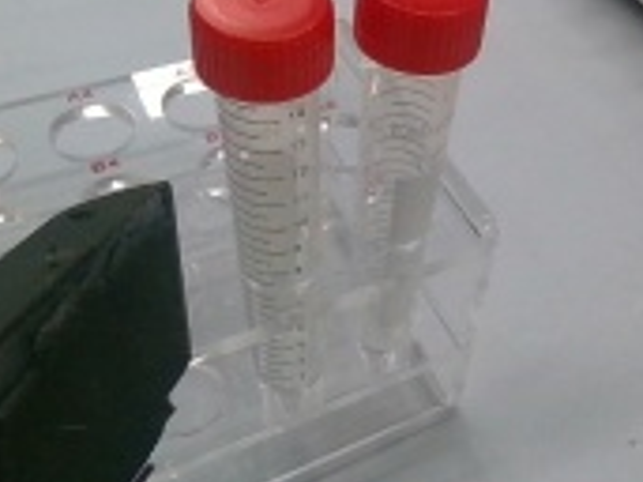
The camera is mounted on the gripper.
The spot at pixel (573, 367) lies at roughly 22.4 centimetres from the camera.
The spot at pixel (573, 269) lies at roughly 24.7 centimetres from the camera.
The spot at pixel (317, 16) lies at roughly 11.7 centimetres from the camera.
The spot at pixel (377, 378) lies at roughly 20.0 centimetres from the camera.
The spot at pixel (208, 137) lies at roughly 18.5 centimetres from the camera.
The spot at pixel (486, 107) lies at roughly 29.5 centimetres from the camera.
